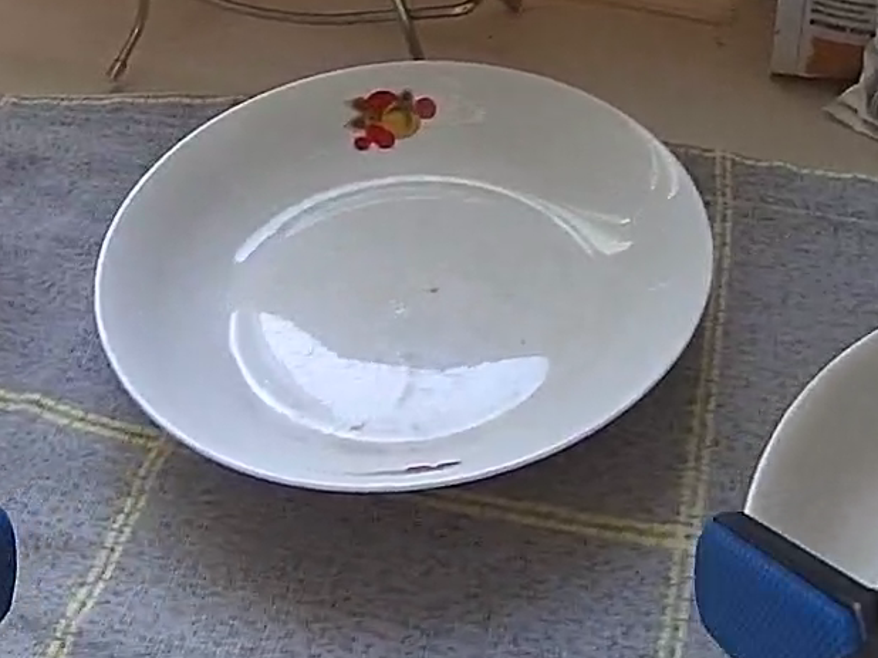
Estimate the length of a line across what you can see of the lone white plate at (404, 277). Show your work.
Real size ≈ 17.9 cm
Edges: (100, 339), (706, 213)
Size in pixels = √((706 − 100)² + (339 − 213)²) = 619 px
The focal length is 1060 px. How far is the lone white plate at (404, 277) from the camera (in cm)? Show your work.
Distance from the camera = focal length × real size / size in pixels = 1060 × 17.9 / 619 = 30.7 cm
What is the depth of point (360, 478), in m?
0.251
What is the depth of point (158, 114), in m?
0.423
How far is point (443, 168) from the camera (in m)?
0.365
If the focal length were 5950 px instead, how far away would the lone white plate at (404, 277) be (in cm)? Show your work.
Distance from the camera = focal length × real size / size in pixels = 5950 × 17.9 / 619 = 172.1 cm
